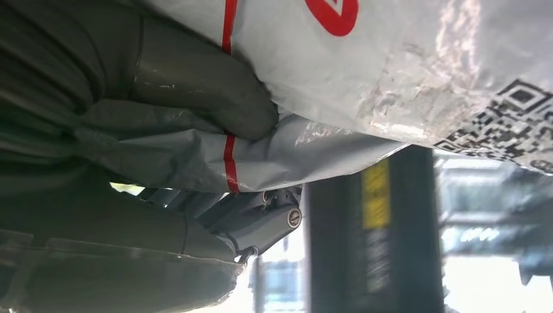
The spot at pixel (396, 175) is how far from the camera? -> roughly 26.1 cm
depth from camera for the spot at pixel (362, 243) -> roughly 25.4 cm
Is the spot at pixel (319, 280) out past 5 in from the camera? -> yes
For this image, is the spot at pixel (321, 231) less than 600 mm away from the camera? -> yes
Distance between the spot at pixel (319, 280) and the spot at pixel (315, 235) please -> roughly 3.9 cm
